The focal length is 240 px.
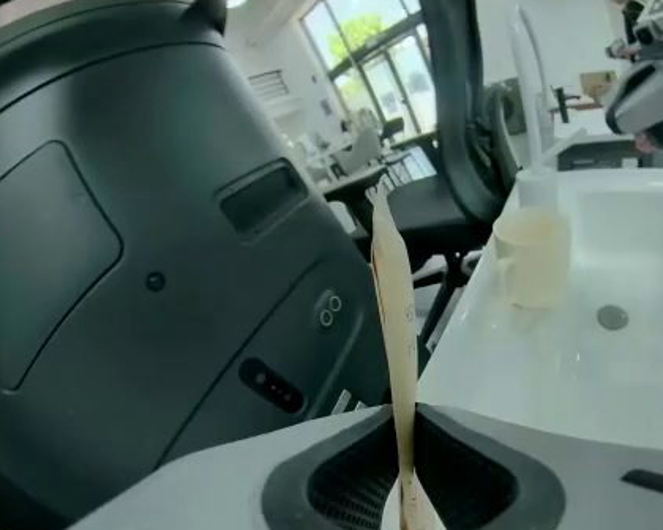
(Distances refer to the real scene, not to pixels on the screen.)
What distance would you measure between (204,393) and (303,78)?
664.5cm

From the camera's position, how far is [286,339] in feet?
0.88

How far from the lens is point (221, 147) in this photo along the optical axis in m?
0.24

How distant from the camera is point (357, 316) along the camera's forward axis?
35.5cm

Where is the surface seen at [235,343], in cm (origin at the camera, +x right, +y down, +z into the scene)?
(-9.6, 7.4, 22.8)

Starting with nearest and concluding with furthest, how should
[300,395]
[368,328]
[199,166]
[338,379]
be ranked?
[199,166] → [300,395] → [338,379] → [368,328]

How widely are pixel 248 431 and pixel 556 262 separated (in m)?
0.36

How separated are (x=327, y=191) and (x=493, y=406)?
1.595ft

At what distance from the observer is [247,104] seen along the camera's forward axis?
28.1 cm

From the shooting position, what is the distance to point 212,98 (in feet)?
0.79

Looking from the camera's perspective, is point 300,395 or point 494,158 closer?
point 300,395

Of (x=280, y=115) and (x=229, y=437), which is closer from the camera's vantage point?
(x=229, y=437)

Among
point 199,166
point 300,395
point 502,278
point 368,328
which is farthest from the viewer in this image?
point 368,328

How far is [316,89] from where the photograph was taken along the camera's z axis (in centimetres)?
508.9

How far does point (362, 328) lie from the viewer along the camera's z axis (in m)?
0.36

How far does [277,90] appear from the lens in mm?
5104

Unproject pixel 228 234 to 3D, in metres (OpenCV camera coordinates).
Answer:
(-0.103, -0.031, 0.240)

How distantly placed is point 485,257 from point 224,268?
312 mm

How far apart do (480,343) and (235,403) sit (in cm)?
25.4

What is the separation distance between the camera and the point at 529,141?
22.4cm

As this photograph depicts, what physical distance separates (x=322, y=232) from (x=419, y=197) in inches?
19.38

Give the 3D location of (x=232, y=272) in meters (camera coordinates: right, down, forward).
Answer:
(-0.097, 0.006, 0.238)
